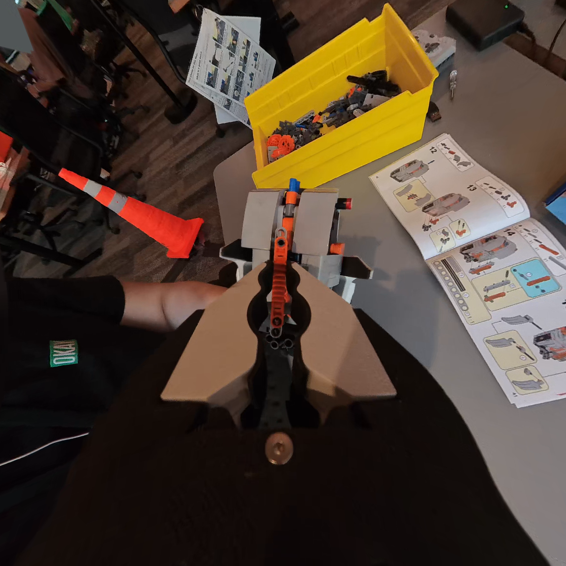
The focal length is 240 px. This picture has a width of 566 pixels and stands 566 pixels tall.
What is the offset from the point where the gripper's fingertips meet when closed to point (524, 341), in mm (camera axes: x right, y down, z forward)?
(264, 77, 105)

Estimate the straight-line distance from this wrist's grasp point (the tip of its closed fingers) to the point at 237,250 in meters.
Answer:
0.041

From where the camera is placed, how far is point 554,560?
0.676 feet

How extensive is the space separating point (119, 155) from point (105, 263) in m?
1.505

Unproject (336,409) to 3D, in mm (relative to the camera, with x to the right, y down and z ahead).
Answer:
(14, 32, 60)

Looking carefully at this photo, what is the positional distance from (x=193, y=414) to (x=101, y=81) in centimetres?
381.5

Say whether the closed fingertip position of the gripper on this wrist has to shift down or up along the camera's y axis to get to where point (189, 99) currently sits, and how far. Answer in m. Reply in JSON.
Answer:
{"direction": "up", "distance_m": 1.734}

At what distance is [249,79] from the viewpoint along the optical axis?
4.192 ft

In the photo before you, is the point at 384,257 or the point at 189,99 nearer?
the point at 384,257

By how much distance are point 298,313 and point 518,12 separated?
2.014 feet

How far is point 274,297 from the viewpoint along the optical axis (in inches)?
5.66

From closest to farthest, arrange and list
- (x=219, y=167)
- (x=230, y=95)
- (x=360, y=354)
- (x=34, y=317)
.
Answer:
(x=360, y=354) < (x=34, y=317) < (x=219, y=167) < (x=230, y=95)

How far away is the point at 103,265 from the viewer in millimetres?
2125

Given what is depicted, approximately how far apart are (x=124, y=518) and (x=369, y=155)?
476 millimetres

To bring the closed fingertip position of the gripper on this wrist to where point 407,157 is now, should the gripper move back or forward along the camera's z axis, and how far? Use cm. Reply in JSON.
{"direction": "forward", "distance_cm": 23.7}

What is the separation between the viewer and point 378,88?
1.412 ft

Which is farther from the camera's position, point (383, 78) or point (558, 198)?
point (383, 78)

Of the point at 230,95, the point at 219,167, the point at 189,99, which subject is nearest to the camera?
the point at 219,167

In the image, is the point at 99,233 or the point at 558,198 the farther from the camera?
the point at 99,233

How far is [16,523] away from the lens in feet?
0.692

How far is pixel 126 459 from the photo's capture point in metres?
0.052

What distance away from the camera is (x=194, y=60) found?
3.642 ft

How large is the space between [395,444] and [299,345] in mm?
37

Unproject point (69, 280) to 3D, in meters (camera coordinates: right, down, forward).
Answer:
(-0.322, -0.004, 0.357)

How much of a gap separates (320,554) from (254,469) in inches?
0.64

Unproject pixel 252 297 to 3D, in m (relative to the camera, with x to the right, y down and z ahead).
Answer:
(-0.013, 0.006, 0.101)

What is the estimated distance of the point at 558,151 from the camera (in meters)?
0.302
